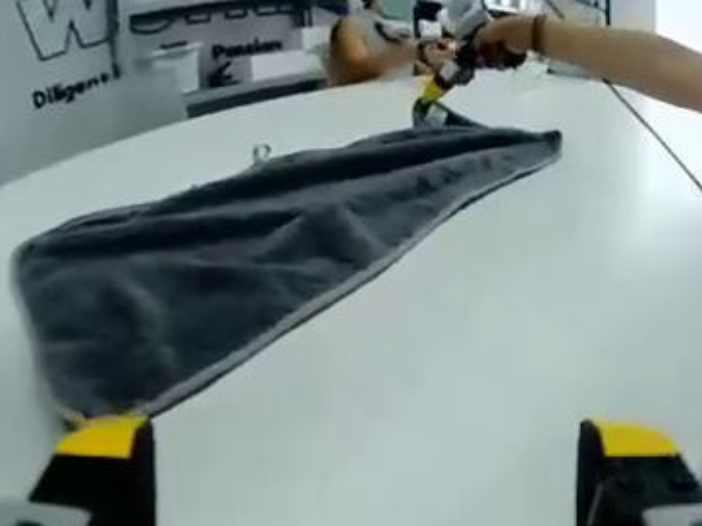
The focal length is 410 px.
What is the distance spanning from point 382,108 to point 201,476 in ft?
2.916

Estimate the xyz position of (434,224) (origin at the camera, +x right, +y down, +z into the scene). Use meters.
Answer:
(0.078, -0.036, 0.375)

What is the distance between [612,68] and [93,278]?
65.0 centimetres

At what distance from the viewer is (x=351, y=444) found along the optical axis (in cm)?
19.0

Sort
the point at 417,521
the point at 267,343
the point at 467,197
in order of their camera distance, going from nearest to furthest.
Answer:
the point at 417,521 → the point at 267,343 → the point at 467,197

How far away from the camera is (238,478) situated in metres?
0.174

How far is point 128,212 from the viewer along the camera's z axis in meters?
0.407

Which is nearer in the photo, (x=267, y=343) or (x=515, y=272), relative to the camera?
(x=267, y=343)

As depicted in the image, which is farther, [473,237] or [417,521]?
[473,237]

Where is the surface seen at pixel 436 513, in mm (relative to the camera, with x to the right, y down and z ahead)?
(35, 112, 152)

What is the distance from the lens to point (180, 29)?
6.838ft

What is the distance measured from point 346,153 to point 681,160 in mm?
626

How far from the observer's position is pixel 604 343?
0.745ft

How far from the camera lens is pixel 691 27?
3306 mm

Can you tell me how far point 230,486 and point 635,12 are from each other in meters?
6.628

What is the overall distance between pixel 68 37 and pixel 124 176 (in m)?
2.017

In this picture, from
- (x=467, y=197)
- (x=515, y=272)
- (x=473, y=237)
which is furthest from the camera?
(x=467, y=197)

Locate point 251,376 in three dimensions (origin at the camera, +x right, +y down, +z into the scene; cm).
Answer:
(-6.0, 6.9, 23.4)

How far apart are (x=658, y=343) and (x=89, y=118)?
2608mm

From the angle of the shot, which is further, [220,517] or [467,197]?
[467,197]

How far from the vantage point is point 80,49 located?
1749 mm

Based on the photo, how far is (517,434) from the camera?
18.3 cm

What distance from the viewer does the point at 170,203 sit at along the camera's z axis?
432mm
